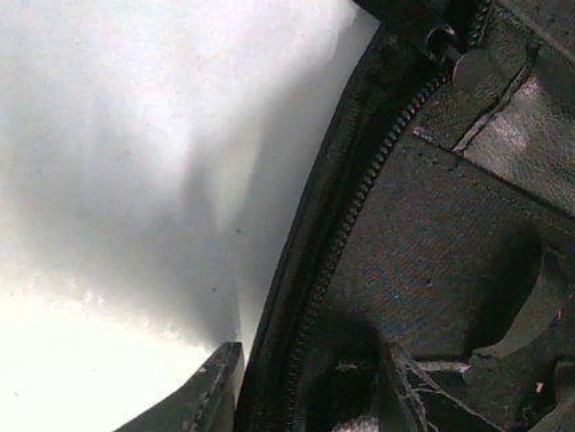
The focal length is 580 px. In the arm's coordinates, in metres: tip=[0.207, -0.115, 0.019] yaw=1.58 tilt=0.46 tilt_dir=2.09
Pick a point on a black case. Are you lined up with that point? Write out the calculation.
Black case: pixel (526, 241)
Going straight down, the gripper lands at: (313, 356)
Gap right in the picture ≈ 0.065 m
Gap up in the picture ≈ 0.018 m
Picture right, in the arm's axes = (cos(yaw), sin(yaw)) = (cos(1.58), sin(1.58)) = (-0.009, 1.000)
Picture up, in the arm's axes = (-sin(yaw), cos(yaw)) = (-1.000, -0.009)
Move = gap right · picture right + gap up · picture up = 0.065 · (-0.009, 1.000) + 0.018 · (-1.000, -0.009) = (-0.019, 0.065) m
Goal = tip + move = (0.207, -0.115) + (-0.019, 0.065) = (0.188, -0.050) m
Length of the move = √((-0.019)² + 0.065²) = 0.068 m
Lined up (within 0.02 m)? 0.068 ≥ 0.02, so no
